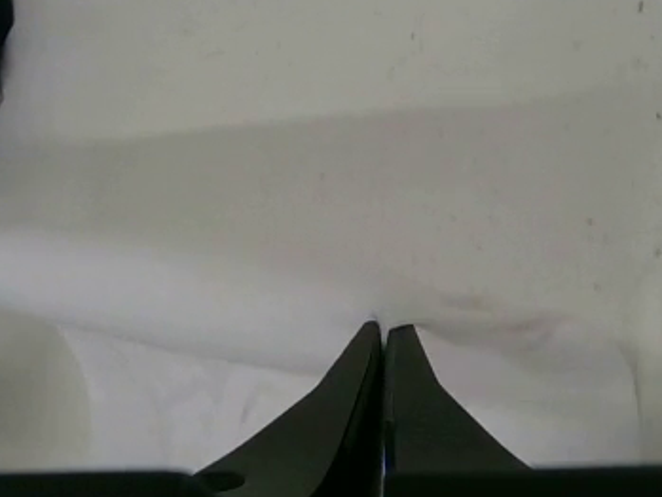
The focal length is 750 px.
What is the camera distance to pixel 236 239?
15.58 inches

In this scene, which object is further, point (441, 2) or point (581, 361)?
point (441, 2)

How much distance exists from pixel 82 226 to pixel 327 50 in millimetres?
234

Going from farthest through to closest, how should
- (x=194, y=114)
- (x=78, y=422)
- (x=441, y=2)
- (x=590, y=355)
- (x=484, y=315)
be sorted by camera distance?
(x=78, y=422) → (x=194, y=114) → (x=441, y=2) → (x=484, y=315) → (x=590, y=355)

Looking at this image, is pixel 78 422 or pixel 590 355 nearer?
pixel 590 355

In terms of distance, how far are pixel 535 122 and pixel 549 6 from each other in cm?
4.4

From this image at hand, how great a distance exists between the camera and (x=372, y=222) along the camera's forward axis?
331mm

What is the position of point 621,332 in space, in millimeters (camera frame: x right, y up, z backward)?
(100, -29, -249)

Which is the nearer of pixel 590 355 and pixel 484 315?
pixel 590 355

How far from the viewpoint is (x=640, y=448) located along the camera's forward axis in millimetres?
242

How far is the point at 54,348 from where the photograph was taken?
1.721ft

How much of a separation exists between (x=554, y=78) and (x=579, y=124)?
0.83 inches

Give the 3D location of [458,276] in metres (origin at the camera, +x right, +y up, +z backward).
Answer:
(0.051, -0.011, -0.297)

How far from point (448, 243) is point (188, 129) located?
192mm

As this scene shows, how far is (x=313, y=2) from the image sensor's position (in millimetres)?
365

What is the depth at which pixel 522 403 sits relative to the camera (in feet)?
0.90

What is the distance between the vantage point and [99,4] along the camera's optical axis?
1.673ft

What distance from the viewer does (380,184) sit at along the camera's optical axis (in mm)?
328

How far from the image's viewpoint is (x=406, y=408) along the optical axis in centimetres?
9.8

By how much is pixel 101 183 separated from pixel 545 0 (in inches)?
12.52

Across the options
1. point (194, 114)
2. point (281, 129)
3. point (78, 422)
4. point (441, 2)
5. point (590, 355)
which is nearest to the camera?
point (590, 355)

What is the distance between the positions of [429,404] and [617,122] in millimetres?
189

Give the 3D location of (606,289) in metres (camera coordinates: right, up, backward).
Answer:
(0.097, -0.014, -0.253)
